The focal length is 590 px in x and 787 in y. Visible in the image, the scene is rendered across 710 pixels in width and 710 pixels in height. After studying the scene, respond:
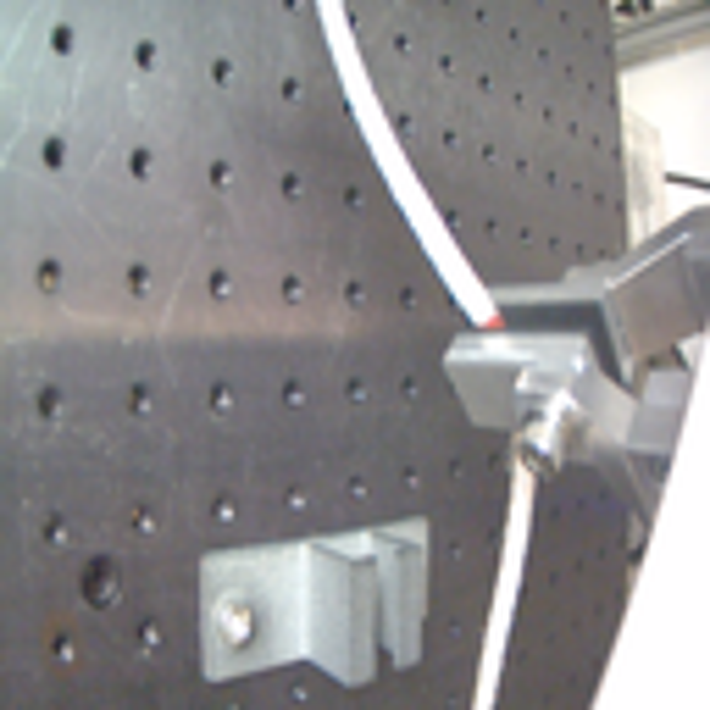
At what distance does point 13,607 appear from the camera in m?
0.13

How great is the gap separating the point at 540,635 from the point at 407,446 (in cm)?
11.8

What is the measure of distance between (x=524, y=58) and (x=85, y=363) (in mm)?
219

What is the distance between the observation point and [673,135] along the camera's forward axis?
867mm

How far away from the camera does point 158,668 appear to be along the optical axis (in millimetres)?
155

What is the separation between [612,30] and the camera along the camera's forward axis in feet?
1.06

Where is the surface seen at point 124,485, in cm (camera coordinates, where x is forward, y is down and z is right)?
(15.1, 2.6, -6.1)

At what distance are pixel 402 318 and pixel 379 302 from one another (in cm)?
1.1

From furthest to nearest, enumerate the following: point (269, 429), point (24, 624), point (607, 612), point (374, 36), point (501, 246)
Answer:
point (607, 612) → point (501, 246) → point (374, 36) → point (269, 429) → point (24, 624)

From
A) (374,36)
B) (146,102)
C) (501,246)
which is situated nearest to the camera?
(146,102)

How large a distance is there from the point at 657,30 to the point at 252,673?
976mm

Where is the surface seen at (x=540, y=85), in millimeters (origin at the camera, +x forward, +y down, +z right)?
(269, -101, 93)

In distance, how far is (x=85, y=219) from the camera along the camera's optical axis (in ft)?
0.48

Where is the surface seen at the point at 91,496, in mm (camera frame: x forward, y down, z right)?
(145, 27, -69)

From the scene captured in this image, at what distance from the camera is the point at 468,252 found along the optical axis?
0.766 feet

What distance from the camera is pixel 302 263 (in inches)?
7.32

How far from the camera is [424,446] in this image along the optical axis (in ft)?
0.71

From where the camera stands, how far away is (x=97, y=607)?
14.7cm

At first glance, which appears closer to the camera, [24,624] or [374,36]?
[24,624]

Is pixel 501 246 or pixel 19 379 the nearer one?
pixel 19 379

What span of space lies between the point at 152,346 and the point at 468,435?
12.9 cm

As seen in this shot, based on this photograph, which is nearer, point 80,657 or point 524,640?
point 80,657

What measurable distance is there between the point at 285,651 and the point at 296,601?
0.041ft
